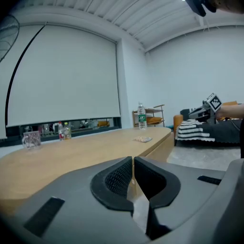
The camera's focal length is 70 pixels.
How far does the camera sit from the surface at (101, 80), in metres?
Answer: ~1.132 metres
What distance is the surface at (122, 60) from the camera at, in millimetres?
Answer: ~1207 millimetres
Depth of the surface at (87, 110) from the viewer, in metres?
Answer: ~1.001 metres
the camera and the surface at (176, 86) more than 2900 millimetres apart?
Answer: nope
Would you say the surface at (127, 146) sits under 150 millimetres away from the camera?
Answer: nope
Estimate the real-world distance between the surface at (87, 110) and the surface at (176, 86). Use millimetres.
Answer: ~1915 millimetres
